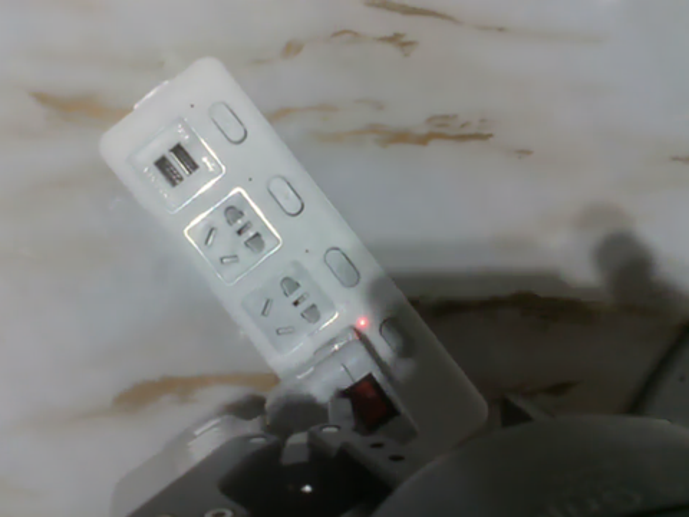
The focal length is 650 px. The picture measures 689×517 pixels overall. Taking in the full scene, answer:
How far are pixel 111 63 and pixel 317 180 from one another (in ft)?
0.386

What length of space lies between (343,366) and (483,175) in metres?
0.146

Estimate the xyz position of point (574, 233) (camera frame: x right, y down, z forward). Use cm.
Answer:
(11.8, -1.3, 34.1)

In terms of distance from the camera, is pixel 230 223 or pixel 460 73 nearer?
pixel 230 223

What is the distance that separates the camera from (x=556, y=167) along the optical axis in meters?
0.339

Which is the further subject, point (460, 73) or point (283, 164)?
point (460, 73)

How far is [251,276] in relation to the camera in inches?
11.70

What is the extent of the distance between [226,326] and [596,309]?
0.628 ft

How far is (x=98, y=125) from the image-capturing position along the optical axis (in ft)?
1.049

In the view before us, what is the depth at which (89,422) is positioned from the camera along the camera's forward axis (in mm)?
323

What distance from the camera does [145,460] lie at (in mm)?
326

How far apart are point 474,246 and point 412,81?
0.090 metres

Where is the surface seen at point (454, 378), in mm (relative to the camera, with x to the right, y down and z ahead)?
(52, 57, 309)

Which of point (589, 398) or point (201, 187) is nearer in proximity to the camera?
point (201, 187)

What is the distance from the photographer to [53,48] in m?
0.317

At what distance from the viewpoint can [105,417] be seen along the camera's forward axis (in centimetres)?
32.4

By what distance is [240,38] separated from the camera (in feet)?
1.064

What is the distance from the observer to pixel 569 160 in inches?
13.38

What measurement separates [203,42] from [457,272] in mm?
173

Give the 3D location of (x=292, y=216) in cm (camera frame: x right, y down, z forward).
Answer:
(-2.4, -1.9, 29.7)

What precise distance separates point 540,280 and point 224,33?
0.204 m
